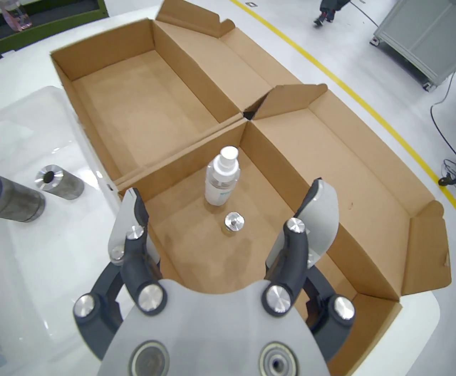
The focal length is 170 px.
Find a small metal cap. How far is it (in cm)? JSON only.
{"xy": [233, 223], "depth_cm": 25.2}
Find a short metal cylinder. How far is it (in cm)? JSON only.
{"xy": [58, 181], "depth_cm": 22.0}
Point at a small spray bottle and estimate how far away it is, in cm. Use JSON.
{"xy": [222, 179], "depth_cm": 18.0}
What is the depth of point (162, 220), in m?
0.257
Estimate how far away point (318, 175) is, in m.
0.246
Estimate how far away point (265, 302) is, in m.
0.055
